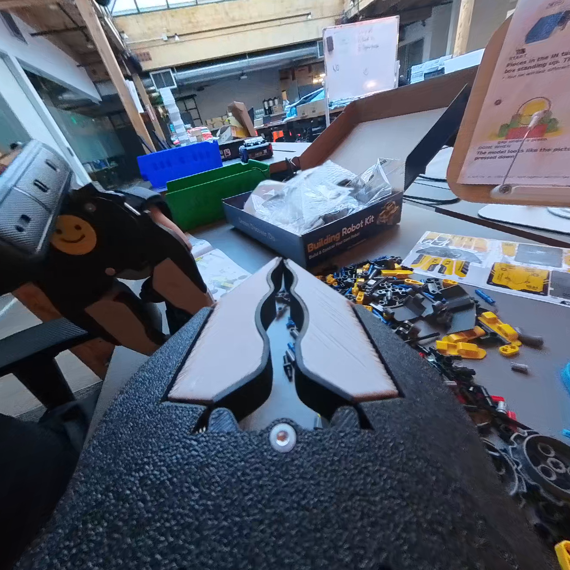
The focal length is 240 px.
Let me know whether pixel (304, 397) is farther from the camera than 3cm. -> Yes
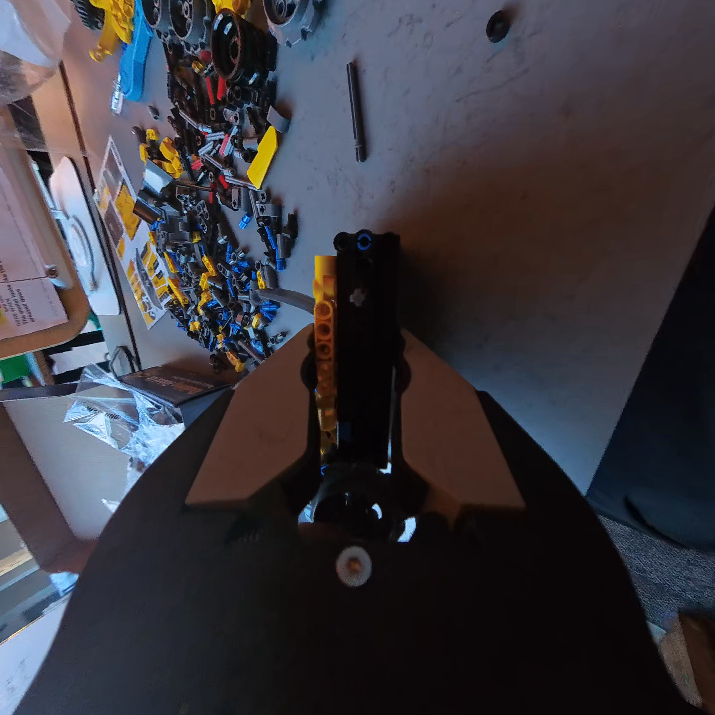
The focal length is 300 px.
Let me know whether pixel (444, 33) is farther from the camera than 8cm. -> Yes
